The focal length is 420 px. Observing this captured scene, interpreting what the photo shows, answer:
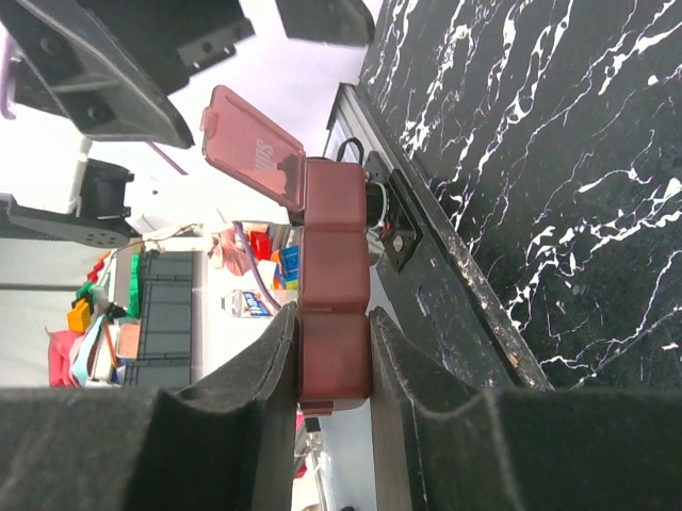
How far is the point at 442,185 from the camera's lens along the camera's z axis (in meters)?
0.464

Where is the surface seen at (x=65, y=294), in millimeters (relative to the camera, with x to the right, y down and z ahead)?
(-1927, 242, 2888)

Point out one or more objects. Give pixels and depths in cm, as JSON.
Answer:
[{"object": "lid", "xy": [252, 143], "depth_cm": 12.4}, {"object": "box", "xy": [336, 266], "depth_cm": 13.1}]

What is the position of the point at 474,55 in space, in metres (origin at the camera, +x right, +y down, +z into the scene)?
(0.136, -0.208, 0.423)

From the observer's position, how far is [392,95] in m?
0.588

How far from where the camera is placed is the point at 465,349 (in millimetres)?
419

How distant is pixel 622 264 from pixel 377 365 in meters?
0.242

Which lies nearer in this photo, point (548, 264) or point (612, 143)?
point (612, 143)

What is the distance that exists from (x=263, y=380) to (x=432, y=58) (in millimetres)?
509

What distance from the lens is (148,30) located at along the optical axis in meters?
0.190

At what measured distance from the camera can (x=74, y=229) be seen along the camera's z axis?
16.96 inches

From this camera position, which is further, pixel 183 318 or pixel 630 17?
pixel 183 318

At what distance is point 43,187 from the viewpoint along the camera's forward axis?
15.92 inches

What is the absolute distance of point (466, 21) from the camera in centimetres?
43.7

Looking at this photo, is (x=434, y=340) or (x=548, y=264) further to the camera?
(x=434, y=340)

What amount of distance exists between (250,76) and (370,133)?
24.4 centimetres

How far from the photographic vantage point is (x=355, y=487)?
2.109 ft

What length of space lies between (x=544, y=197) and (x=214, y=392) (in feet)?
1.070
